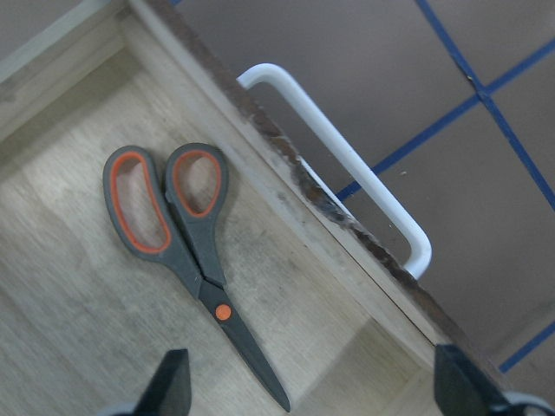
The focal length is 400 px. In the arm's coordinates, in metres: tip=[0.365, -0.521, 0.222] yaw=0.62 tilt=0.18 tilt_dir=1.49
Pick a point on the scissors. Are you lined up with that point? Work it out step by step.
Scissors: pixel (187, 251)
Where the gripper would land: (279, 301)
Gap right in the image ≈ -0.058 m
Gap up in the image ≈ 0.037 m
Image right, in the arm's axes = (cos(yaw), sin(yaw)) = (cos(0.62), sin(0.62)) = (0.814, 0.581)
Image up, in the arm's axes = (-sin(yaw), cos(yaw)) = (-0.581, 0.814)
Move = gap right · image right + gap up · image up = -0.058 · (0.814, 0.581) + 0.037 · (-0.581, 0.814) = (-0.069, -0.004) m
Target = tip + move = (0.365, -0.521) + (-0.069, -0.004) = (0.296, -0.525) m
Distance to move = √((-0.069)² + (-0.004)²) = 0.069 m
Lined up (within 0.02 m)? 0.069 ≥ 0.02, so no
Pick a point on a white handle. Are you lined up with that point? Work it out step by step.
White handle: pixel (272, 74)
Where the gripper would land: (279, 301)
Gap right in the image ≈ -0.005 m
Gap up in the image ≈ 0.141 m
Image right, in the arm's axes = (cos(yaw), sin(yaw)) = (cos(0.62), sin(0.62)) = (0.814, 0.581)
Image up, in the arm's axes = (-sin(yaw), cos(yaw)) = (-0.581, 0.814)
Move = gap right · image right + gap up · image up = -0.005 · (0.814, 0.581) + 0.141 · (-0.581, 0.814) = (-0.086, 0.112) m
Target = tip + move = (0.365, -0.521) + (-0.086, 0.112) = (0.279, -0.409) m
Distance to move = √((-0.086)² + 0.112²) = 0.141 m
Lined up (within 0.02 m)? 0.141 ≥ 0.02, so no
